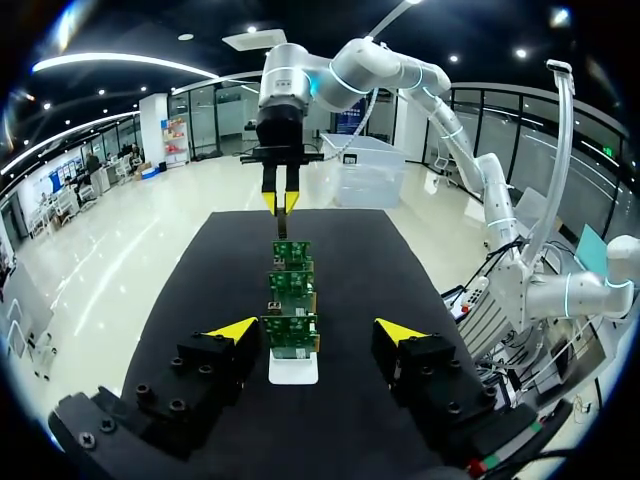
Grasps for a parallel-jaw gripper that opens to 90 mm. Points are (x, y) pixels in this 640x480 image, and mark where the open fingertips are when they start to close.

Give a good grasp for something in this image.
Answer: [[254, 325], [326, 325]]

